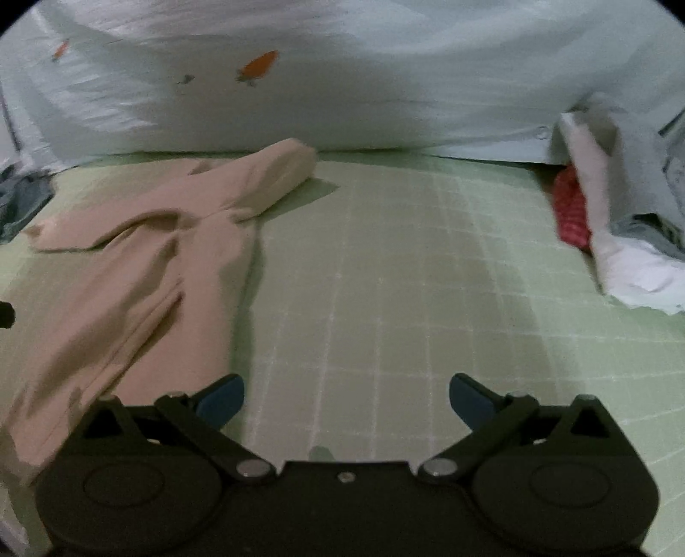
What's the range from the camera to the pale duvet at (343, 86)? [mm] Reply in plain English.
354 mm.
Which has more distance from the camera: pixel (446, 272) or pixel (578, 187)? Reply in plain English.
Pixel (578, 187) is farther.
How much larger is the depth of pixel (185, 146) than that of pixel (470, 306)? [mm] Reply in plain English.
Approximately 185 mm.
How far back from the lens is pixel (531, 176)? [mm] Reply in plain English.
Its depth is about 467 mm.
